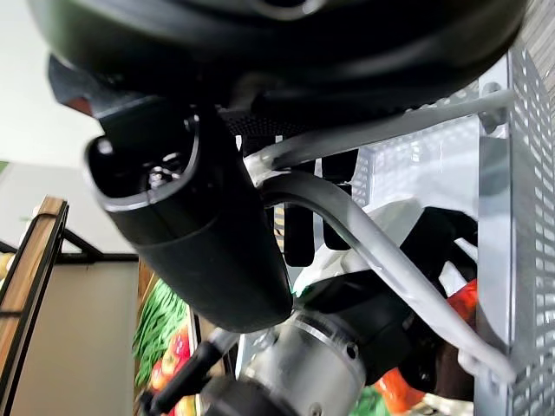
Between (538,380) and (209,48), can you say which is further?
(538,380)

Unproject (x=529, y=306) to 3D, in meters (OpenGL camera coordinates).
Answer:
(0.129, -0.046, -0.133)

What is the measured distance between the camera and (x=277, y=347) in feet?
0.467

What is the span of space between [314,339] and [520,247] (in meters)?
0.114

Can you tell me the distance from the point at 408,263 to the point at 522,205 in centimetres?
9.8

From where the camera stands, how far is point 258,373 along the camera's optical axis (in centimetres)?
13.6

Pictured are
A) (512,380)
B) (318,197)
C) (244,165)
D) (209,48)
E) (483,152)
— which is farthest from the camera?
(483,152)

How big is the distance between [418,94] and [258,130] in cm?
4.1

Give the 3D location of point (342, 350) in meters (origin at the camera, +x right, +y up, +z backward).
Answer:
(0.035, -0.072, -0.141)

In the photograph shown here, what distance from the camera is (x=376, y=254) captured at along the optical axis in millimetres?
88

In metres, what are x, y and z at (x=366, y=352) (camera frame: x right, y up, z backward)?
(0.050, -0.076, -0.146)

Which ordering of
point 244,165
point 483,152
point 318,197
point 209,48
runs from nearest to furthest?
point 209,48 < point 244,165 < point 318,197 < point 483,152

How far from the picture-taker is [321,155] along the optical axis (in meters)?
0.087

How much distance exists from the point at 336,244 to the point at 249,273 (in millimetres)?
76

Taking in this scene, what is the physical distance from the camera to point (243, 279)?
73mm

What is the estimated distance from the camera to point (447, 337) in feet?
0.338

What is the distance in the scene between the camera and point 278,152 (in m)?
0.089

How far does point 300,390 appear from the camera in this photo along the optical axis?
0.131 metres

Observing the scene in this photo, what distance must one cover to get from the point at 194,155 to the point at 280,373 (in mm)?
124

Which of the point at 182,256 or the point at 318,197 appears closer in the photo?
the point at 182,256

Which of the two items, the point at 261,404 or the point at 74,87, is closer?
the point at 74,87

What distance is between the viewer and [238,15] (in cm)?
4.2

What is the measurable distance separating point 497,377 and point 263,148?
0.142 m
